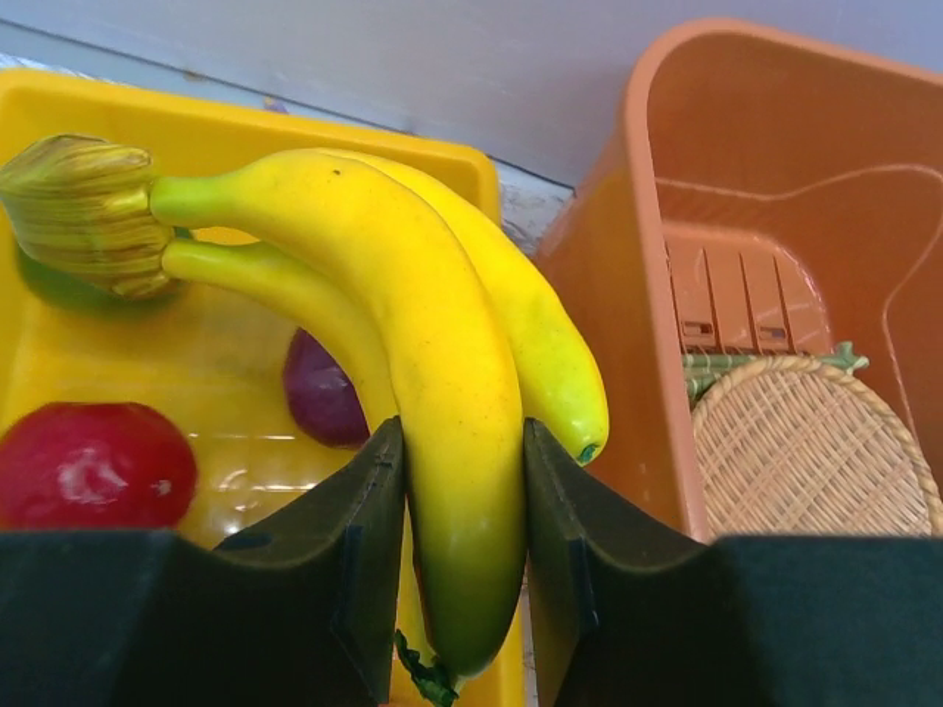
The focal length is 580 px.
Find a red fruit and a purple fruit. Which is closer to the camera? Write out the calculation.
Red fruit: at (83, 464), depth ≈ 21.1 cm
Purple fruit: at (326, 408), depth ≈ 26.7 cm
Depths: 21.1 < 26.7
Closer: red fruit
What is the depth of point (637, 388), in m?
0.217
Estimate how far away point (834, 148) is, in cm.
34.2
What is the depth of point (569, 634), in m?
0.073
